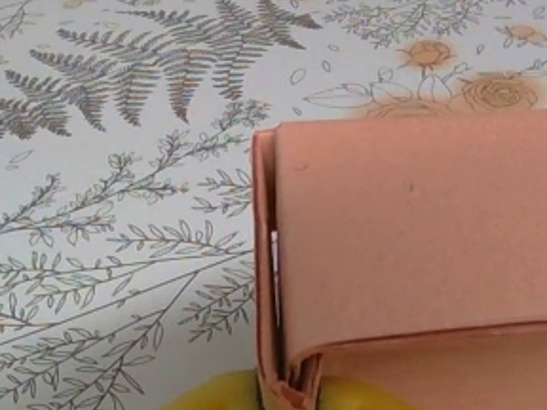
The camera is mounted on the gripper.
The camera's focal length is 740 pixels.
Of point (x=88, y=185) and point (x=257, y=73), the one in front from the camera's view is point (x=88, y=185).
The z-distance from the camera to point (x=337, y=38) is 31.5 cm.
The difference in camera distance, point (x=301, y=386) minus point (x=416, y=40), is -23.5 cm.
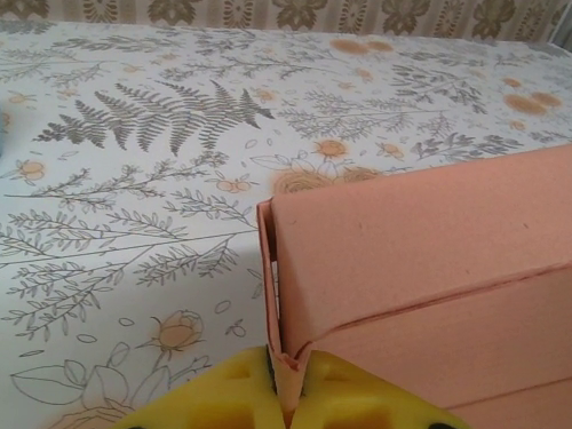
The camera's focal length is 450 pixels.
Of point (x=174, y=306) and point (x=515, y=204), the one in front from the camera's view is point (x=515, y=204).
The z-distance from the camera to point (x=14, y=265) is 18.9 cm.
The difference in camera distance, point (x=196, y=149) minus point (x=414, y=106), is -10.0 cm.
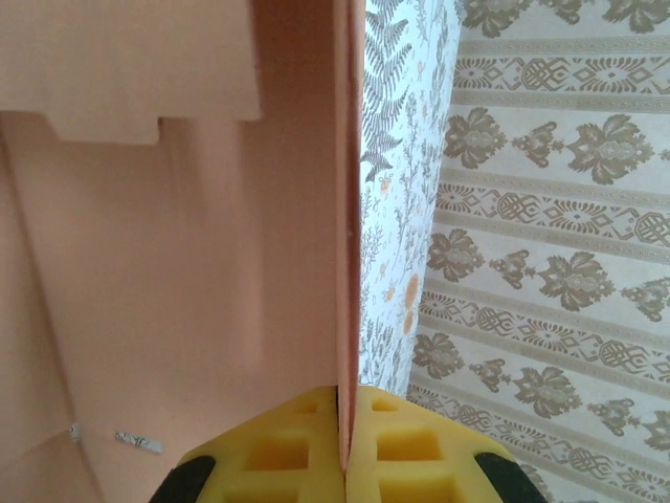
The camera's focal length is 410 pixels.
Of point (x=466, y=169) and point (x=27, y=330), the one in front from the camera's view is point (x=27, y=330).
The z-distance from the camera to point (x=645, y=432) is 44.1 cm.
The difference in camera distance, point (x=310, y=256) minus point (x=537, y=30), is -29.7 cm.
